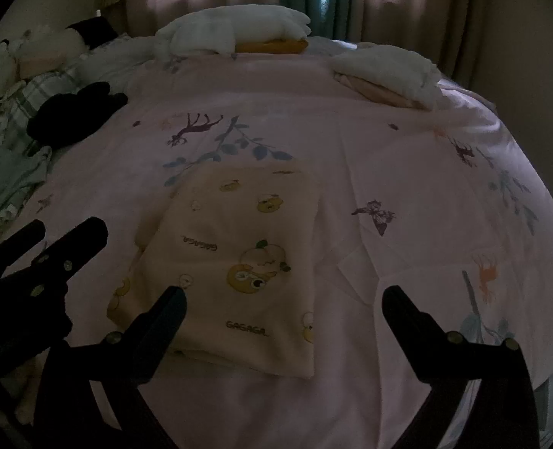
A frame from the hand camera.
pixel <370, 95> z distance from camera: 0.484 m
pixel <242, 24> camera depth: 0.529 m
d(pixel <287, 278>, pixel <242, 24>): 0.763 m
